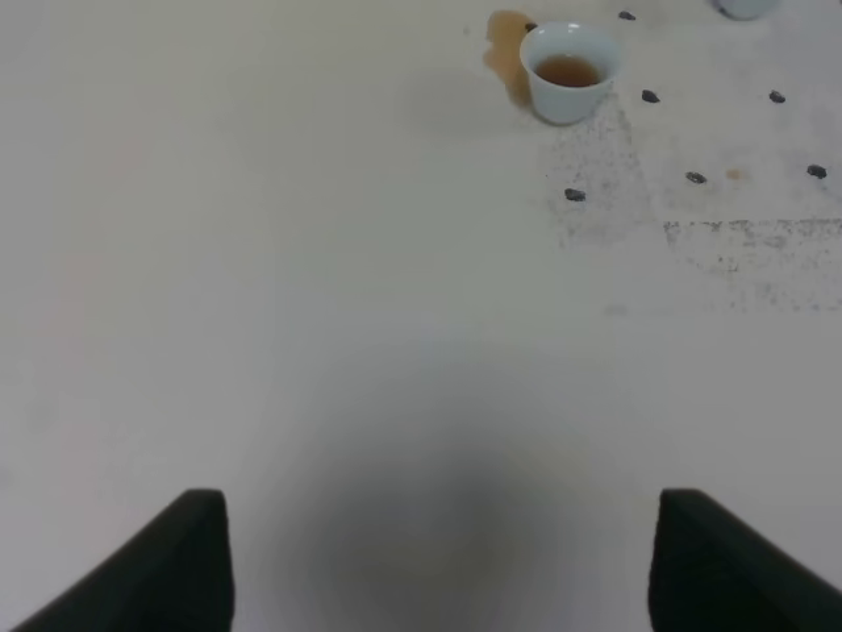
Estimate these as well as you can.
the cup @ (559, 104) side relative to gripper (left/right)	Right
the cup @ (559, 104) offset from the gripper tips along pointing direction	36.5 cm
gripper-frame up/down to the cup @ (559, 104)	Up by 1.0 cm
